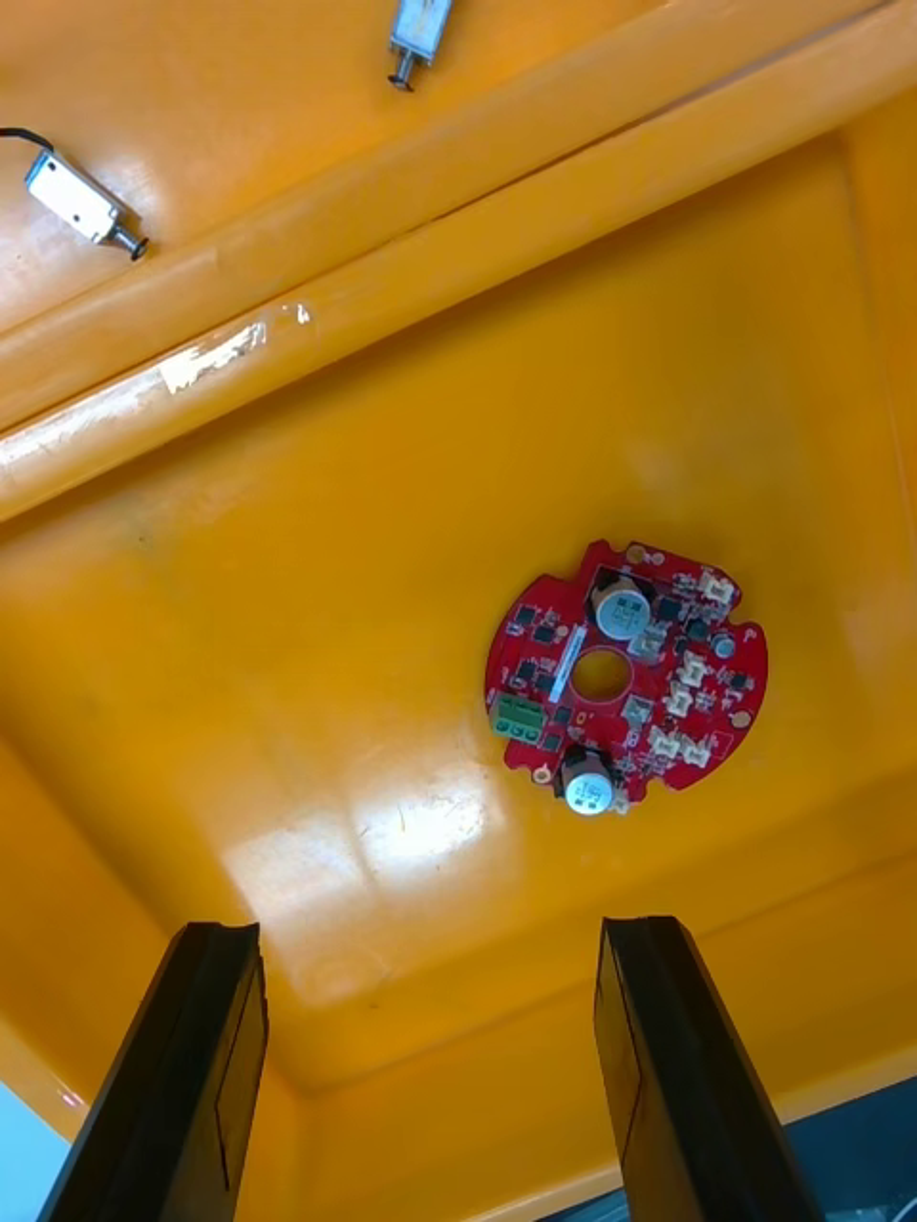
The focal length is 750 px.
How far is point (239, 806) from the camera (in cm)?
26.2
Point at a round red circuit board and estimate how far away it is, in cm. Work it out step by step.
Position in the image: (688, 690)
Opposite edges: (497, 635), (753, 717)
Span in pixels = sqrt((753 - 497)**2 + (717 - 635)**2) = 269 px
Physical span ~ 9.0 cm
Depth = focal length * physical span / span in pixels = 750 * 9.0 / 269 = 25.1 cm
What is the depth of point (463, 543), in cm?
23.2
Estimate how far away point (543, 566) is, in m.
0.238
